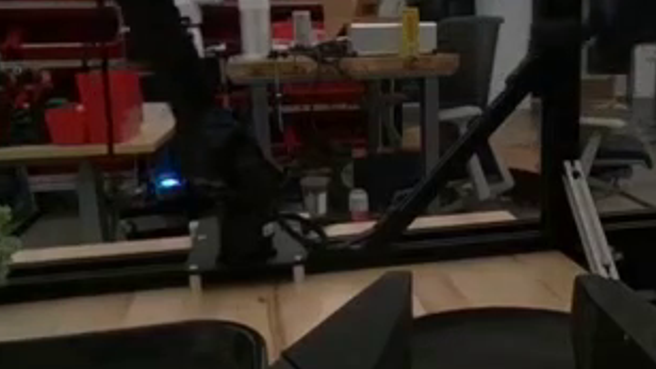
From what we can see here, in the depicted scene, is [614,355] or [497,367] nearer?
[614,355]

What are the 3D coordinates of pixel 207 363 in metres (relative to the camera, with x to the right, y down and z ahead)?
(-0.093, 0.143, 0.571)

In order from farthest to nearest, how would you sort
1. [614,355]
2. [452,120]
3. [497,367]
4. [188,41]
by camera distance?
[452,120]
[188,41]
[497,367]
[614,355]

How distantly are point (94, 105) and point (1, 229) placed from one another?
179.6cm

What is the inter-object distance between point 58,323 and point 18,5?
12.061ft

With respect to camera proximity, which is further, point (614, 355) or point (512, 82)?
point (512, 82)

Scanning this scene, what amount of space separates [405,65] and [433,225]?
1509mm

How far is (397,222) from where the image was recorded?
81.8 centimetres

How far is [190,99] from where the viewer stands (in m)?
0.709

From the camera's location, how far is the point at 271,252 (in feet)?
2.581

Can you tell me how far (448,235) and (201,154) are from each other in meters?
0.299

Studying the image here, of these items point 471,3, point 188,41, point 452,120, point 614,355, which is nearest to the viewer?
point 614,355

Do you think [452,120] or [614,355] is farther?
[452,120]

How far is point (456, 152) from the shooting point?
79.7 centimetres

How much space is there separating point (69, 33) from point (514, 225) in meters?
3.680

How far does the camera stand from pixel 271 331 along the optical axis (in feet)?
2.108

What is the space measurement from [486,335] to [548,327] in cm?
5.1

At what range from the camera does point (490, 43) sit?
8.466 feet

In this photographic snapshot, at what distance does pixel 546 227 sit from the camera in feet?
2.584

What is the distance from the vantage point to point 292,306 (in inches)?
27.72

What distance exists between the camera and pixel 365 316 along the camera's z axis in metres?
0.086

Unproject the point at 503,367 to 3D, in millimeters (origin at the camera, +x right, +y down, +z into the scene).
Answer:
(134, 140, 512)

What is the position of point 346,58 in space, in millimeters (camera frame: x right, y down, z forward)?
(68, -423, 2348)
